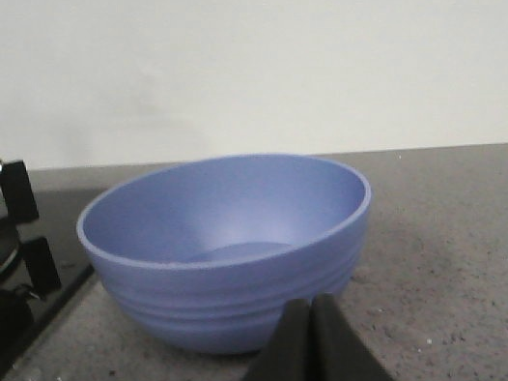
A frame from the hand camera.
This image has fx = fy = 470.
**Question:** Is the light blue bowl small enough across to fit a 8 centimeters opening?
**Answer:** No

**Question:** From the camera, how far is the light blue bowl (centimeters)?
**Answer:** About 31.7 centimeters

